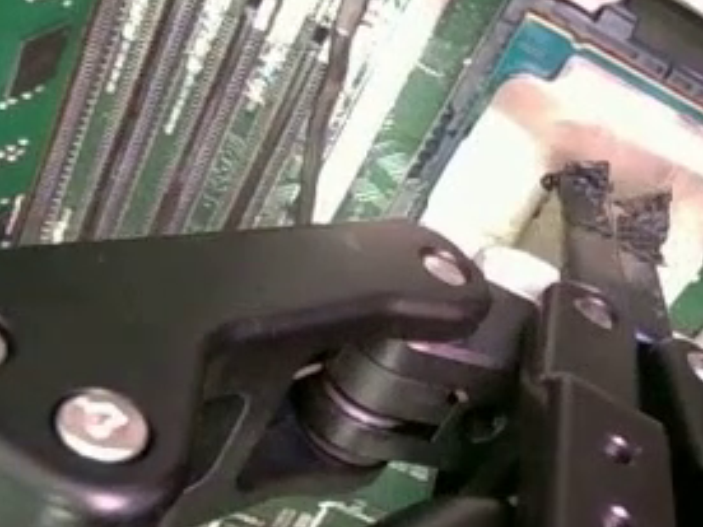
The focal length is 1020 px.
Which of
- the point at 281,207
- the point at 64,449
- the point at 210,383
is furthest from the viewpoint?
the point at 281,207

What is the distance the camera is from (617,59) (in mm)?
145

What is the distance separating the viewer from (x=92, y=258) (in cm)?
9.0

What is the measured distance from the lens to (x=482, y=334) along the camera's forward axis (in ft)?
0.376

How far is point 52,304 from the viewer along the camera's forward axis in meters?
0.082

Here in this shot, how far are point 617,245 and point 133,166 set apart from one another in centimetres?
7.8

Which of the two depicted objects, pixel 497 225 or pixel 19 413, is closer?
pixel 19 413

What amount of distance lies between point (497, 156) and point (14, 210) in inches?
3.03

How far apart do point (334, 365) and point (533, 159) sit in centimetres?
5.8

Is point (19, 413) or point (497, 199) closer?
point (19, 413)

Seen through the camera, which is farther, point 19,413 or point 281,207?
point 281,207

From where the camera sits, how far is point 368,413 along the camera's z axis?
10.9cm

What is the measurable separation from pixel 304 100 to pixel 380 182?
0.057 feet

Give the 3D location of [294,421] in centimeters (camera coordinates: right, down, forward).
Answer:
(-0.6, 1.7, 11.1)

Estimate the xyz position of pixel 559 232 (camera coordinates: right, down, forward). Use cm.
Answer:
(3.0, -0.4, 14.3)

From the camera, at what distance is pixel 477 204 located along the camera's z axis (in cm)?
15.7

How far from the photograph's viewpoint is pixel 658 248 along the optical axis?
0.497 ft

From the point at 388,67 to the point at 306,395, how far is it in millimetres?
63

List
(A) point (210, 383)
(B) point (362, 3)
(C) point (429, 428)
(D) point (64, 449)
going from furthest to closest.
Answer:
(B) point (362, 3), (C) point (429, 428), (A) point (210, 383), (D) point (64, 449)

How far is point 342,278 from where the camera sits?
103 millimetres

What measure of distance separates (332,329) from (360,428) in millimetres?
15

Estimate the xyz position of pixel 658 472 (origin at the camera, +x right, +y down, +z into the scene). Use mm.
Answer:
(28, 19, 89)

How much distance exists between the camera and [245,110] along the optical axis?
0.161 m
